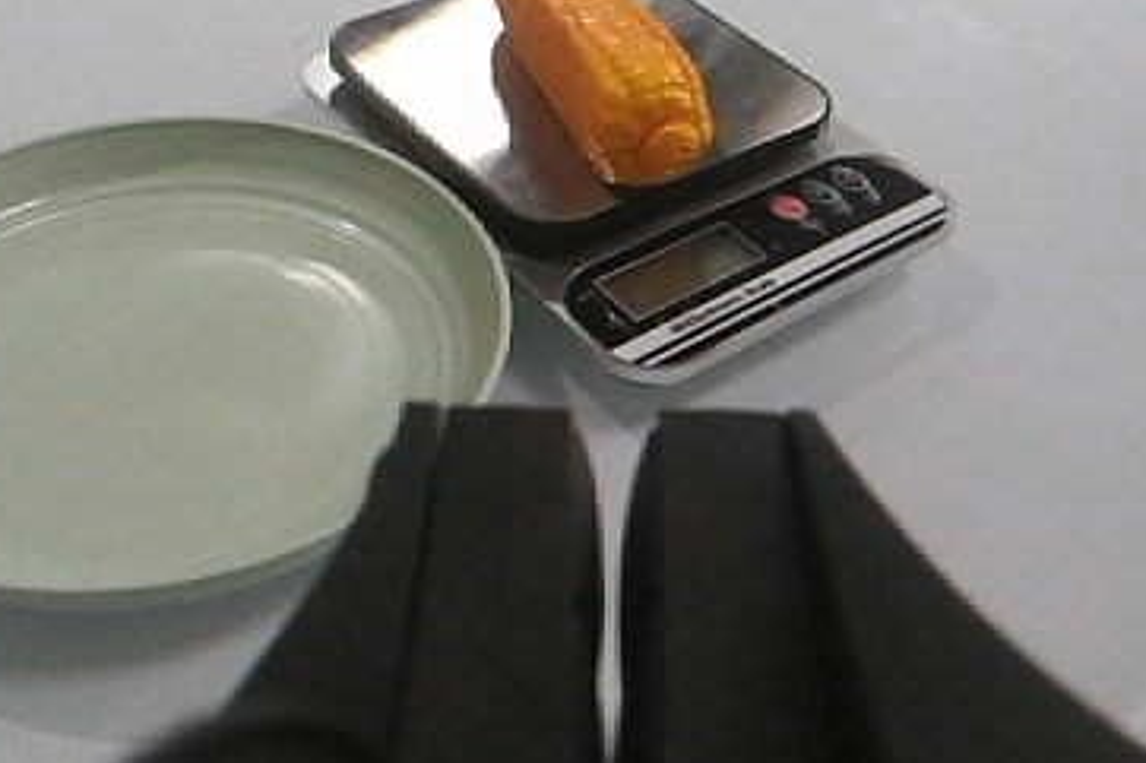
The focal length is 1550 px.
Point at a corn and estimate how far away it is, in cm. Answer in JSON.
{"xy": [625, 90], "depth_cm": 47.0}
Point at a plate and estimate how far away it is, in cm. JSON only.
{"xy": [112, 368], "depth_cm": 45.6}
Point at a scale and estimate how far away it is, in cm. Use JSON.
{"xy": [666, 273], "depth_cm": 48.1}
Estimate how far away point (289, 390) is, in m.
0.454
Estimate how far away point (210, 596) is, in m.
0.377
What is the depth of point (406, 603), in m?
0.086
